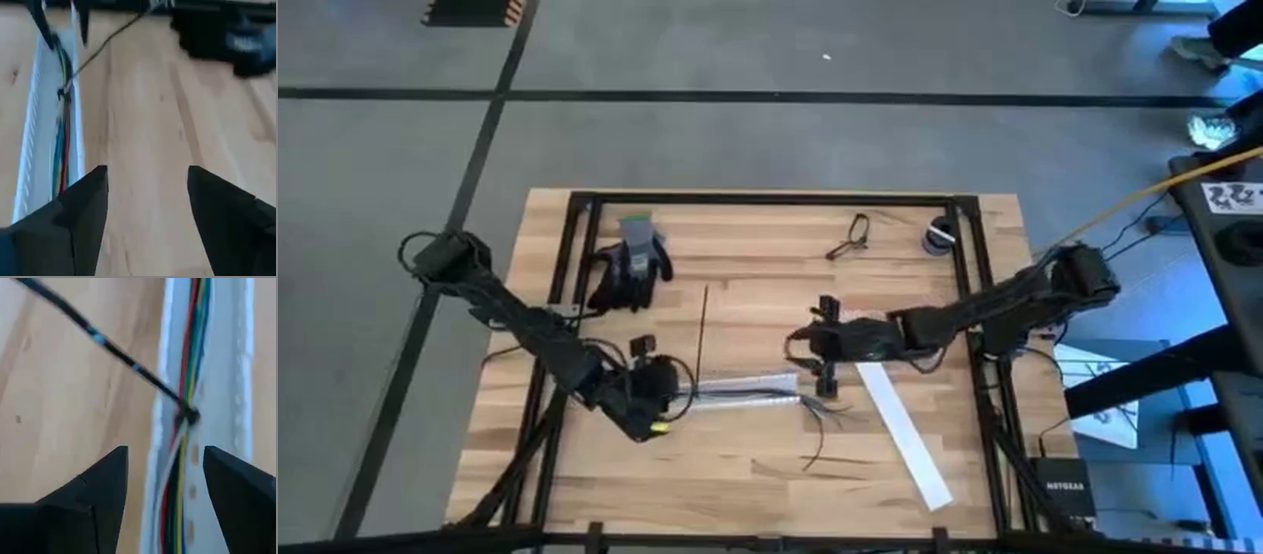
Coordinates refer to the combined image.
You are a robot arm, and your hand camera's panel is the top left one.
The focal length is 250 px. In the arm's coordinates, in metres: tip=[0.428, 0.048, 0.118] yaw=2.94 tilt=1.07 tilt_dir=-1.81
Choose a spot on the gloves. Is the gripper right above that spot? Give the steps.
Gloves: at (243, 34)
Spot straight below the gripper: (129, 258)
Error right in the picture ≈ 0.207 m
Error up in the picture ≈ 0.378 m
Picture right, in the arm's axes = (cos(yaw), sin(yaw)) = (cos(2.94), sin(2.94)) = (-0.980, 0.200)
Picture up, in the arm's axes = (-sin(yaw), cos(yaw)) = (-0.200, -0.980)
Move = error right · picture right + error up · picture up = 0.207 · (-0.980, 0.200) + 0.378 · (-0.200, -0.980) = (-0.278, -0.329) m
Goal = tip + move = (0.428, 0.048) + (-0.278, -0.329) = (0.150, -0.281) m
Length of the move = √((-0.278)² + (-0.329)²) = 0.431 m
Lined up (within 0.02 m)? 0.431 ≥ 0.02, so no
